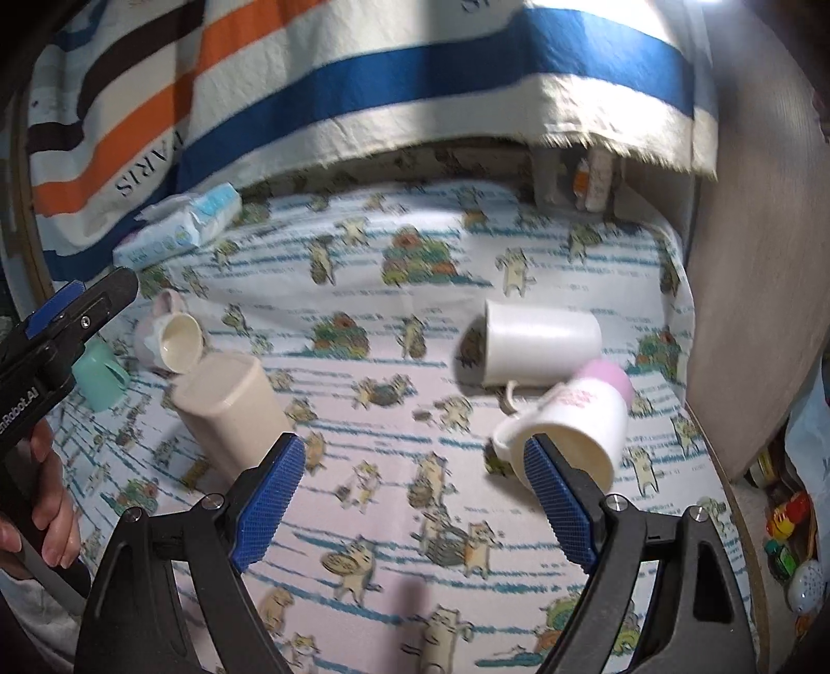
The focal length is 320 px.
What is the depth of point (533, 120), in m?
0.178
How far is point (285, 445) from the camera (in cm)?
10.1
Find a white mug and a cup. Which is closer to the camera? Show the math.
White mug: at (534, 345), depth ~ 26.3 cm
Cup: at (168, 335), depth ~ 33.9 cm
Compare the depths: 26.3 < 33.9
Closer: white mug
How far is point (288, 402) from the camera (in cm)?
30.9
